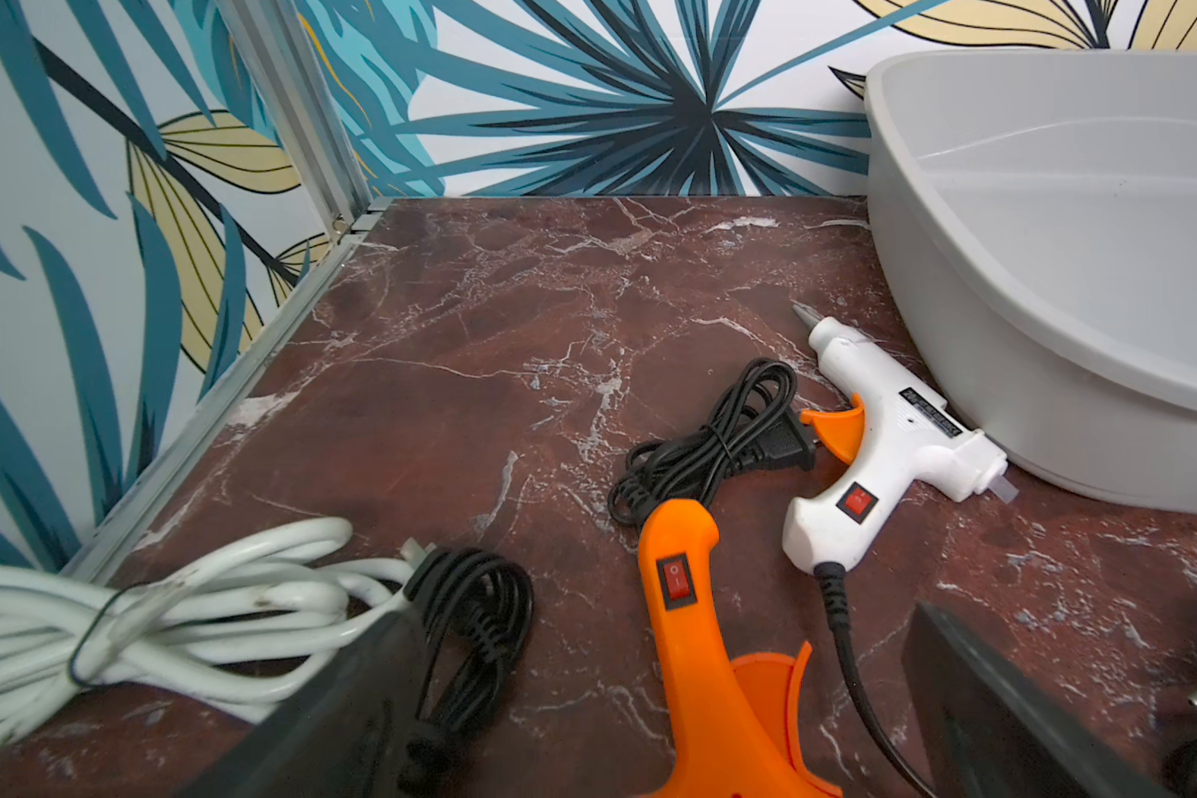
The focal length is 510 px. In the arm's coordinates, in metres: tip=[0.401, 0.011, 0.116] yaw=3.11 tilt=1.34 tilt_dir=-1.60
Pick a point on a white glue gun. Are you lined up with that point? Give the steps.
White glue gun: pixel (894, 435)
Spot straight below the gripper: (657, 773)
Gap right in the image ≈ 0.101 m
Gap up in the image ≈ 0.103 m
Image right, in the arm's axes = (cos(yaw), sin(yaw)) = (cos(3.11), sin(3.11)) = (-1.000, 0.032)
Image up, in the arm's axes = (-sin(yaw), cos(yaw)) = (-0.032, -1.000)
Move = gap right * image right + gap up * image up = 0.101 * (-1.000, 0.032) + 0.103 * (-0.032, -1.000) = (-0.104, -0.100) m
New position = tip + move = (0.401, 0.011) + (-0.104, -0.100) = (0.297, -0.089) m
Length of the move = sqrt((-0.104)^2 + (-0.100)^2) = 0.144 m
Lined up (within 0.02 m)? 0.144 >= 0.02, so no
